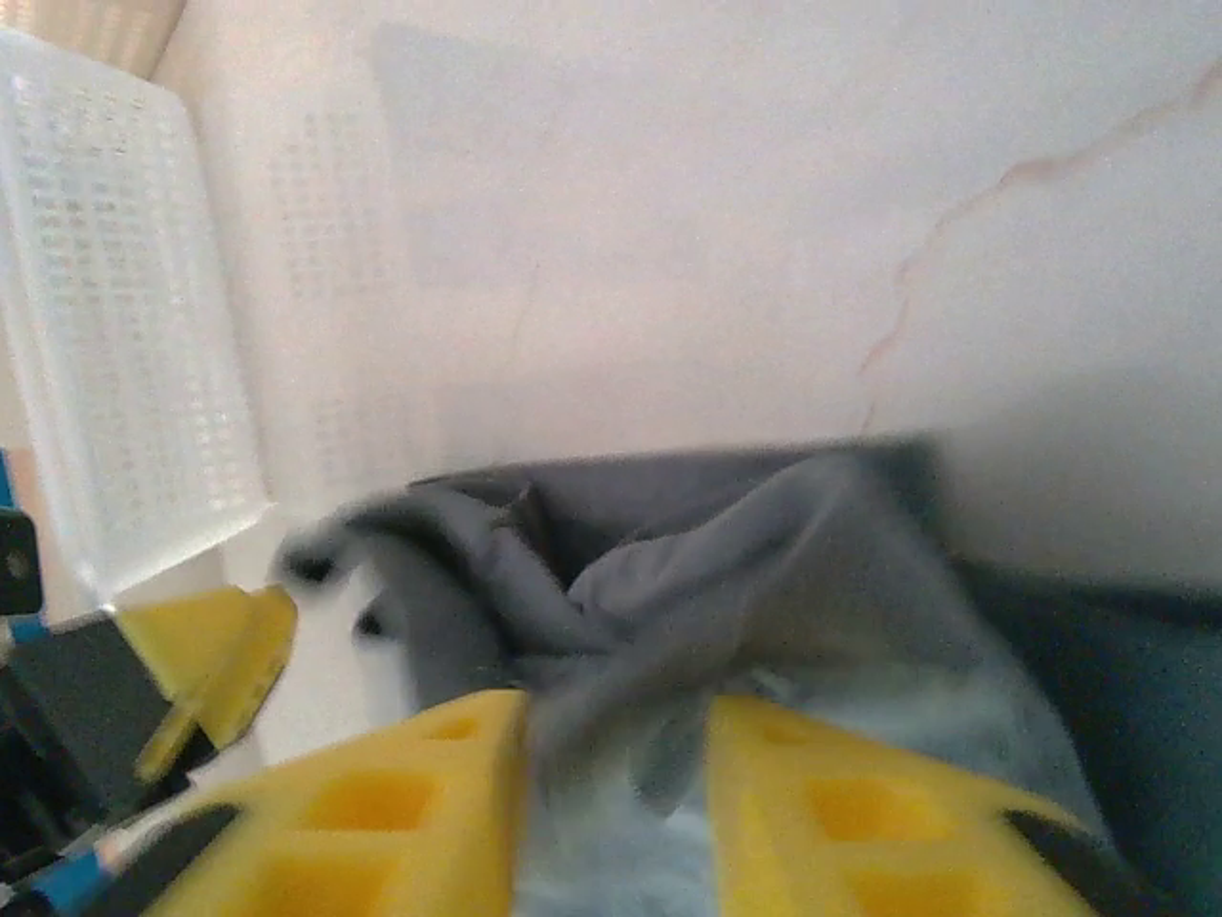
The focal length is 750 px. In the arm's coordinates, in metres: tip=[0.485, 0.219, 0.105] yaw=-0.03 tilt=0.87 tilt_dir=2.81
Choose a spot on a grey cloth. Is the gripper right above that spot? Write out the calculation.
Grey cloth: pixel (787, 587)
Going straight down, the gripper lands at: (839, 615)
Error right in the image ≈ -0.009 m
Error up in the image ≈ 0.003 m
Image right, in the arm's axes = (cos(yaw), sin(yaw)) = (cos(-0.03), sin(-0.03)) = (1.000, -0.030)
Image up, in the arm's axes = (-sin(yaw), cos(yaw)) = (0.030, 1.000)
Move = error right × image right + error up × image up = -0.009 × (1.000, -0.030) + 0.003 × (0.030, 1.000) = (-0.009, 0.003) m
Target = tip + move = (0.485, 0.219) + (-0.009, 0.003) = (0.476, 0.222) m
Distance to move = √((-0.009)² + 0.003²) = 0.009 m
Lined up (within 0.02 m)? 0.009 < 0.02, so yes
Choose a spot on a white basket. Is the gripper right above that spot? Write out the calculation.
White basket: pixel (117, 314)
Going straight down, the gripper lands at: (839, 615)
Error right in the image ≈ -0.437 m
Error up in the image ≈ 0.034 m
Image right, in the arm's axes = (cos(yaw), sin(yaw)) = (cos(-0.03), sin(-0.03)) = (1.000, -0.030)
Image up, in the arm's axes = (-sin(yaw), cos(yaw)) = (0.030, 1.000)
Move = error right × image right + error up × image up = -0.437 × (1.000, -0.030) + 0.034 × (0.030, 1.000) = (-0.436, 0.047) m
Target = tip + move = (0.485, 0.219) + (-0.436, 0.047) = (0.049, 0.266) m
Distance to move = √((-0.436)² + 0.047²) = 0.439 m
Lined up (within 0.02 m)? 0.439 ≥ 0.02, so no
